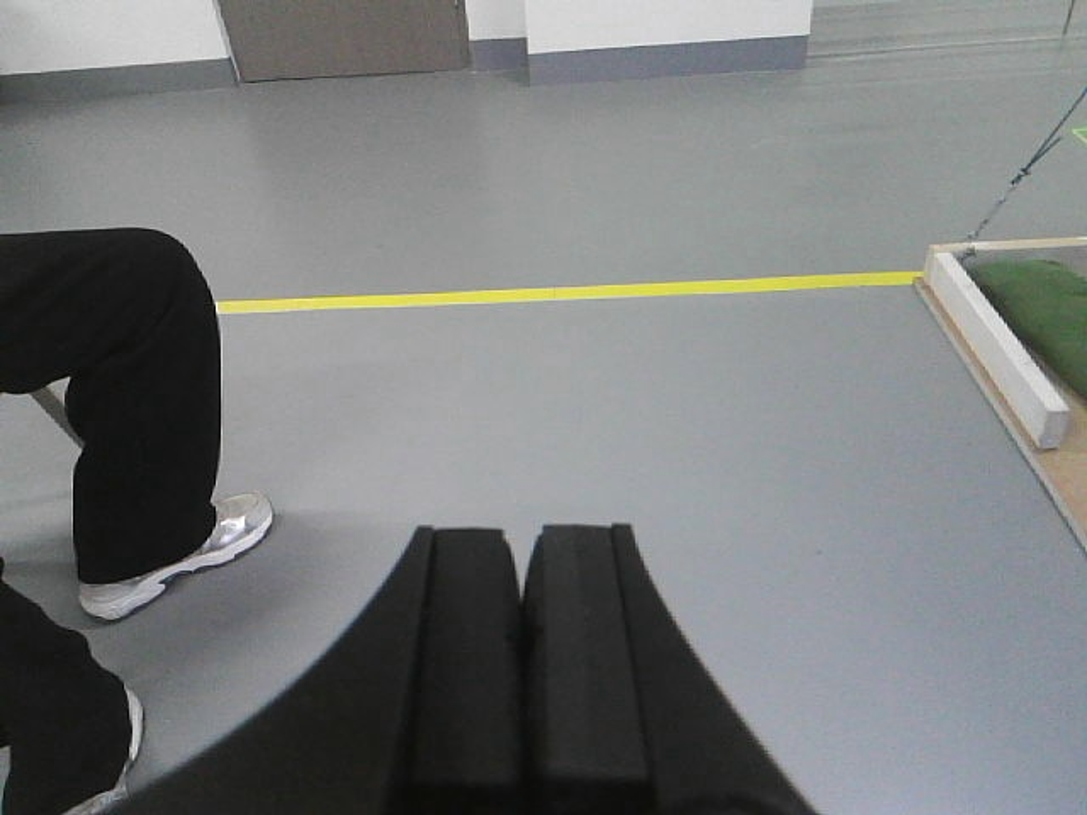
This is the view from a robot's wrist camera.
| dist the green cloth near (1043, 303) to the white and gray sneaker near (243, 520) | 1406 millimeters. |
